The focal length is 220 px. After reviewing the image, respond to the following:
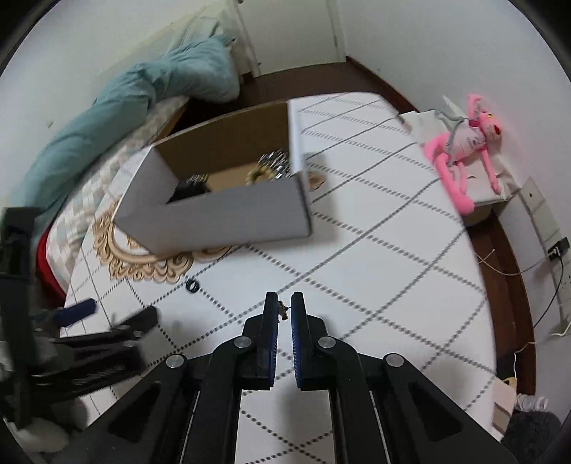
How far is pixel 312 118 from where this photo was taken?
28.5 cm

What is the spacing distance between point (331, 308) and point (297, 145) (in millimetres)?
119

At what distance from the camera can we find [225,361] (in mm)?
64

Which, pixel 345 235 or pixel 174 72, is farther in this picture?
pixel 174 72

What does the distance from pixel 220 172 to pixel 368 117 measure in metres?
0.220

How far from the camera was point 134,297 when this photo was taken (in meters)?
0.199

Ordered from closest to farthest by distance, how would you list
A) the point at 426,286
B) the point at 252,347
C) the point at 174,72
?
the point at 252,347 < the point at 426,286 < the point at 174,72

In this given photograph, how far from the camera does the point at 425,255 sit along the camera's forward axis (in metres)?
0.154

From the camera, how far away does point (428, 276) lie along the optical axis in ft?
0.478

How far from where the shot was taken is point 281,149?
24.0 cm

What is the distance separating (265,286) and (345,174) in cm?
13.8

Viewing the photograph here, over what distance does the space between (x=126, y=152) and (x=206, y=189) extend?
0.450 m

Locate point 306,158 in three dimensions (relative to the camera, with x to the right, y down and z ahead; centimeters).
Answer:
(2.5, -9.7, 24.1)

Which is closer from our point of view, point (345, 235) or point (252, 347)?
point (252, 347)

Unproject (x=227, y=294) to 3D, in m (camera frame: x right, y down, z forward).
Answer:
(-0.048, 0.044, 0.179)

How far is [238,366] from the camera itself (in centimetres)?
6.5

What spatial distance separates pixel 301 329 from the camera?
8.3 centimetres
